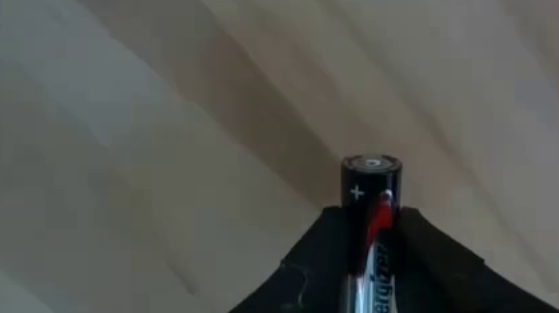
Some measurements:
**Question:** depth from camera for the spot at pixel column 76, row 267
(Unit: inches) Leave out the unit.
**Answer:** 5.2

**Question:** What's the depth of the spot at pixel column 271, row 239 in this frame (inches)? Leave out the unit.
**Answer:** 5.1

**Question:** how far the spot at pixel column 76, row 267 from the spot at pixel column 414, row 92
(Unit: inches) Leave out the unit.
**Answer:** 4.3

